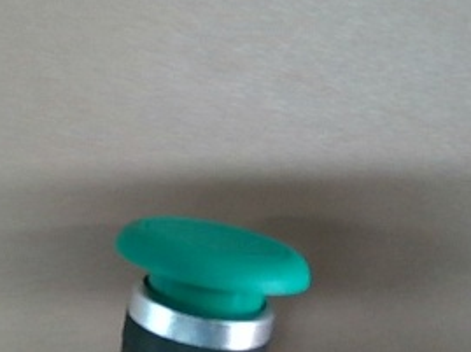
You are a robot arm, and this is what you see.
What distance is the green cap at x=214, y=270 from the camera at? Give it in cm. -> 13.0
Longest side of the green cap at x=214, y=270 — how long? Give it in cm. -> 3.8
